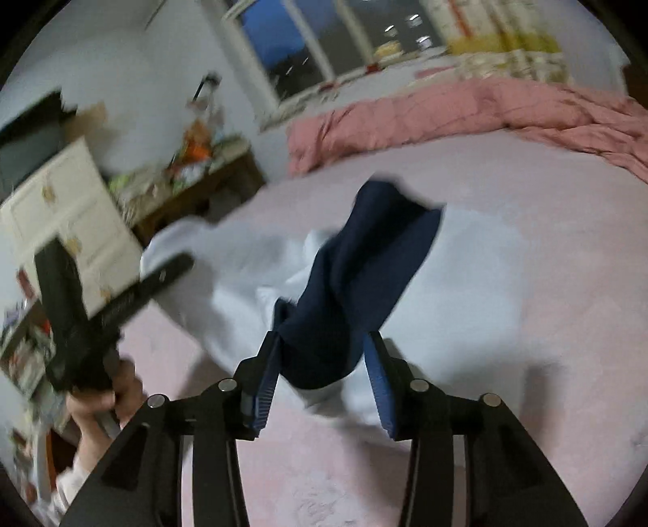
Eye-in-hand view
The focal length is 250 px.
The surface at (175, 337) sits 39.2 centimetres from the camera.
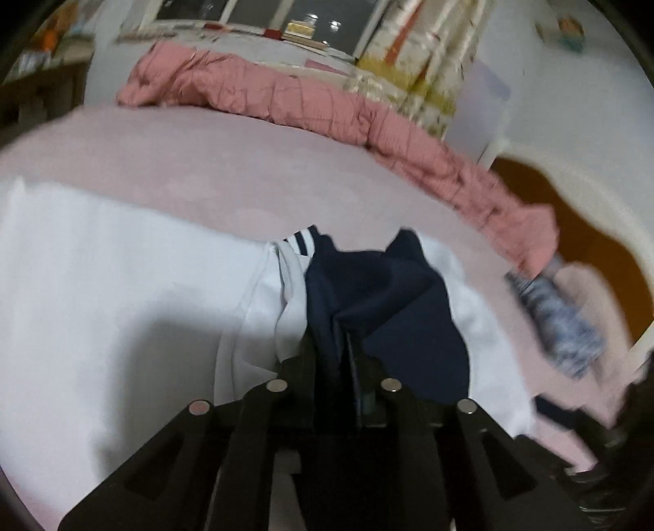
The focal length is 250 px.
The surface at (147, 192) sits 22.4 centimetres from the camera.
